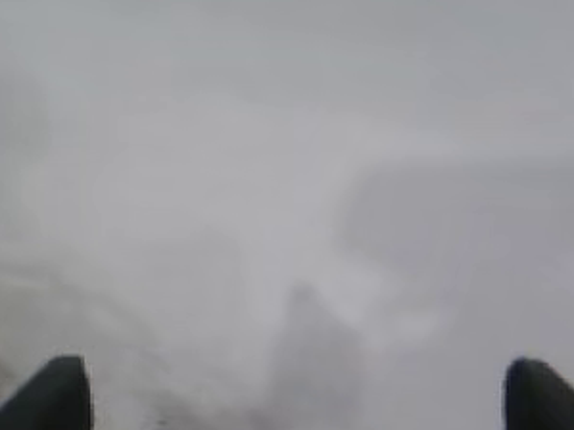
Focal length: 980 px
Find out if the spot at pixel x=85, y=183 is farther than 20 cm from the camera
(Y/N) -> Y
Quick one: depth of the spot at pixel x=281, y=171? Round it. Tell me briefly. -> Estimated at 25 cm.
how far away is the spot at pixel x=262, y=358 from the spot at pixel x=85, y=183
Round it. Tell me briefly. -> About 7 cm, straight-line.
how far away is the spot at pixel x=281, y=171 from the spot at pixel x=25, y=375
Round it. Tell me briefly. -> I get 8 cm.
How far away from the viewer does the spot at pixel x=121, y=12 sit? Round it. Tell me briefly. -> The spot at pixel x=121, y=12 sits about 27 cm away.
